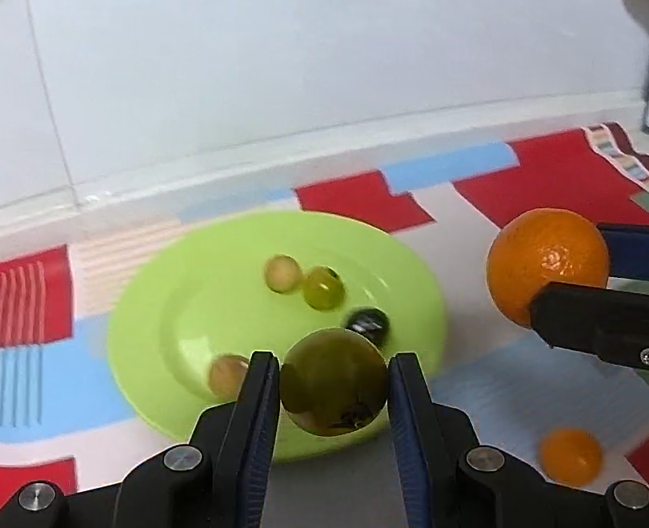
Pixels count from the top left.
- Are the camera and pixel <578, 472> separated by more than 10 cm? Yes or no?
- Yes
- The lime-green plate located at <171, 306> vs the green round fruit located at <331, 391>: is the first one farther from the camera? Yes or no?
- Yes
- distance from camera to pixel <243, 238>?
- Around 37.8 cm.
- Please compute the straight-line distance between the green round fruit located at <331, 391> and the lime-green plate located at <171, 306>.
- 23.9 cm
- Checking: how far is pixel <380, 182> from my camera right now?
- About 44.6 cm from the camera.
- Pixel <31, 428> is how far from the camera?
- It's roughly 25.6 cm from the lens.
